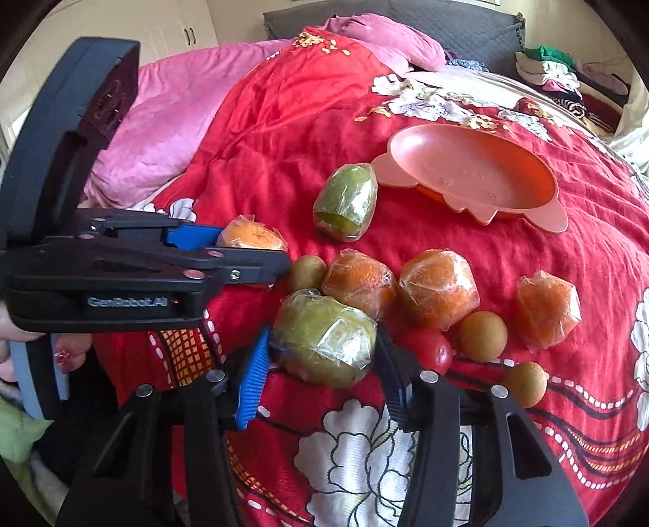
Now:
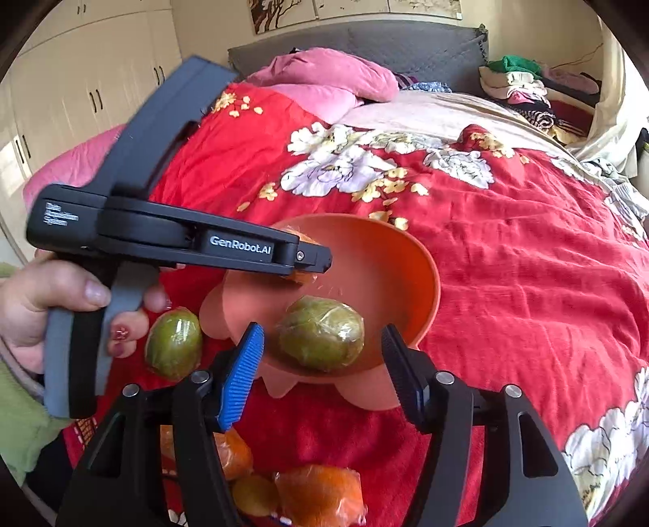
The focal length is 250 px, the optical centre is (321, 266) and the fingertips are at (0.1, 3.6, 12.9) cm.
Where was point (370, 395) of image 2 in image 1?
[554, 220]
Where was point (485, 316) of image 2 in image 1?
[576, 208]
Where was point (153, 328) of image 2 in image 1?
[333, 178]
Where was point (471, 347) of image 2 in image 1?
[578, 220]
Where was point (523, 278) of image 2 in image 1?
[588, 196]
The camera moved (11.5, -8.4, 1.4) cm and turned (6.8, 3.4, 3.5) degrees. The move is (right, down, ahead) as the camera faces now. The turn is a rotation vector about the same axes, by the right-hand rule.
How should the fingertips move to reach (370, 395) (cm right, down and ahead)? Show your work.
In image 1: (554, 220)
Lens distortion: too large to triangulate
Estimated depth ≈ 11.3 cm
Right of the camera ≈ 2.5 cm
Down from the camera ≈ 6.6 cm
Offset = (right, down, depth) − fingertips = (2.5, 6.6, 11.3) − (0.1, 3.6, 12.9) = (2.4, 3.0, -1.6) cm
Between the fingers? no
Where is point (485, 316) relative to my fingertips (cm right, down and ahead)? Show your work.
In image 1: (576, 208)
Lens distortion: too large to triangulate
Estimated depth ≈ 13.8 cm
Right of the camera ≈ 11.0 cm
Down from the camera ≈ 3.3 cm
Offset = (right, down, depth) − fingertips = (11.0, 3.3, 13.8) − (0.1, 3.6, 12.9) = (10.9, -0.3, 0.9) cm
Between the fingers? no
